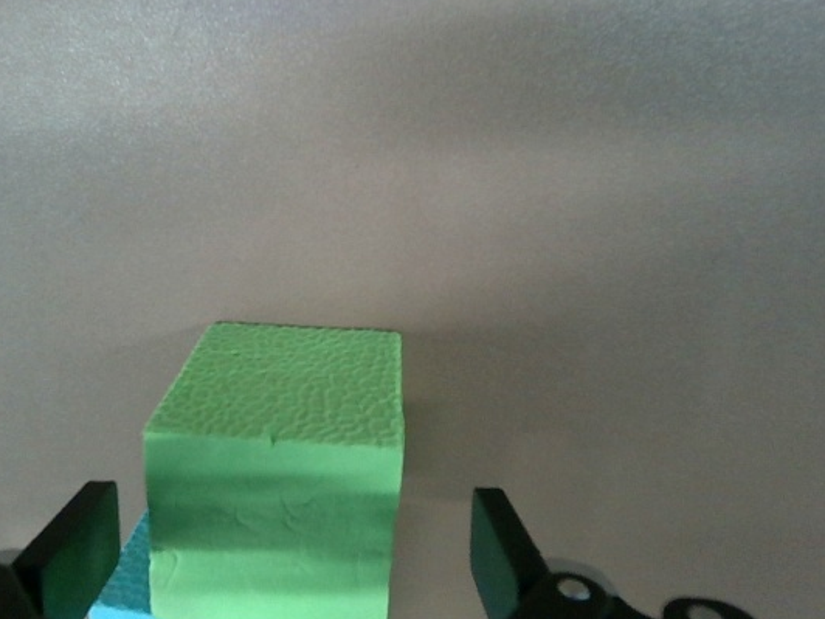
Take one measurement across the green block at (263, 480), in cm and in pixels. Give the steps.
Real span ≈ 5.8 cm
Endpoints: (145, 473), (399, 489)
Apparent span = √((399 - 145)² + (489 - 473)²) = 255 px
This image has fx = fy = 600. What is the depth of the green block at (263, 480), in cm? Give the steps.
Distance from the camera = focal length × real span / apparent span = 600 × 5.8 / 255 = 13.6 cm
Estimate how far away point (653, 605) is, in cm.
21.3
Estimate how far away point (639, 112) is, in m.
0.156
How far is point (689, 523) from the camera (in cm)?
19.9
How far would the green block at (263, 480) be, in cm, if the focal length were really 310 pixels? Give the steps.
Distance from the camera = focal length × real span / apparent span = 310 × 5.8 / 255 = 7.1 cm
